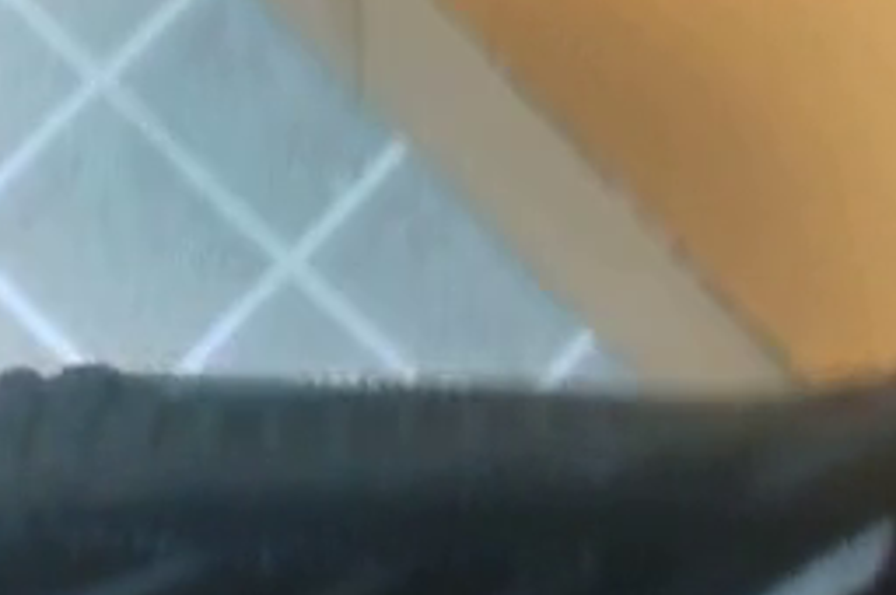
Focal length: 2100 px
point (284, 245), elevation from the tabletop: 0 millimeters.
